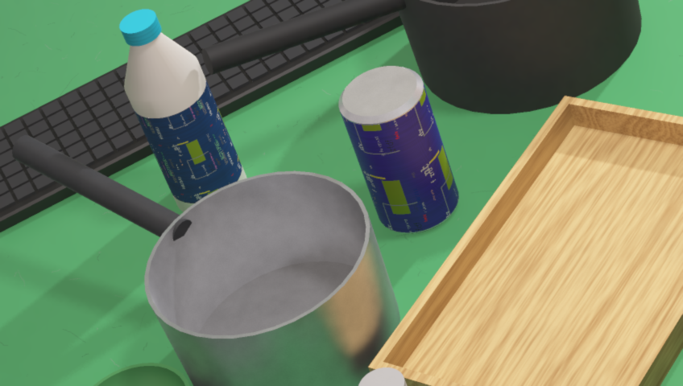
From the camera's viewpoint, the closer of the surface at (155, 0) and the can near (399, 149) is the can near (399, 149).
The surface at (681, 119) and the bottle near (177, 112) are 39 centimetres apart.
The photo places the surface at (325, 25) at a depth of 148 centimetres.
